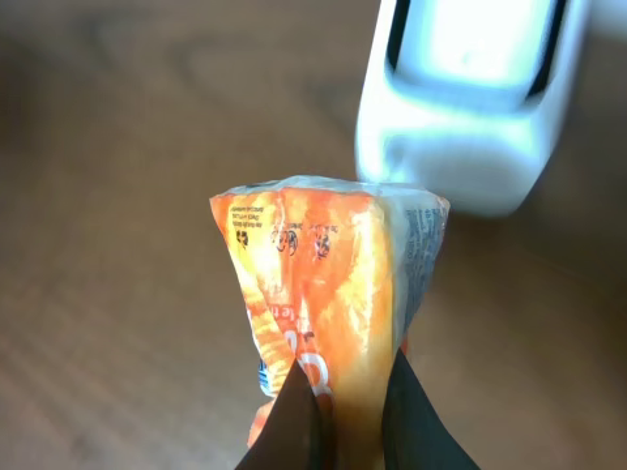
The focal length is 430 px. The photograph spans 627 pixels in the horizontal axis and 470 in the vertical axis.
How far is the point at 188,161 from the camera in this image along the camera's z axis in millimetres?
277

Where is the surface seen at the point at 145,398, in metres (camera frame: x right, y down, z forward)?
(-0.092, 0.090, 0.238)

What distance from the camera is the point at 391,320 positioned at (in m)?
0.07

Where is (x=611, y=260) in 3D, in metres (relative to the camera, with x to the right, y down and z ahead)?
(0.156, 0.013, 0.212)

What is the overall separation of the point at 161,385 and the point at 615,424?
0.23 metres

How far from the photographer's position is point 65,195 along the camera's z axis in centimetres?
28.7

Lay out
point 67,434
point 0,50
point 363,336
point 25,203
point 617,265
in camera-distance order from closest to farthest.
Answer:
point 363,336 < point 617,265 < point 67,434 < point 25,203 < point 0,50

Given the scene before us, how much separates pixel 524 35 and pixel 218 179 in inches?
7.23

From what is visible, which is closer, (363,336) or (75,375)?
(363,336)

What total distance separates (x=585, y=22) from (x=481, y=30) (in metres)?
0.13

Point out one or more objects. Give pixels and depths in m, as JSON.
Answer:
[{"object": "orange snack packet", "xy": [316, 287], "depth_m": 0.079}, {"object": "white scanner", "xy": [472, 92], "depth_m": 0.181}]

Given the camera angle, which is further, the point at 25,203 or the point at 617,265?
the point at 25,203

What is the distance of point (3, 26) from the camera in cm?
34.5

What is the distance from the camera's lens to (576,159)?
0.23 m

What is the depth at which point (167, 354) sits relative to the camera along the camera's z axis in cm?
24.3

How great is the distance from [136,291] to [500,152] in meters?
0.21

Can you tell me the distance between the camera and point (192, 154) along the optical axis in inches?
10.94

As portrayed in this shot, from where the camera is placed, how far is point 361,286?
0.243ft
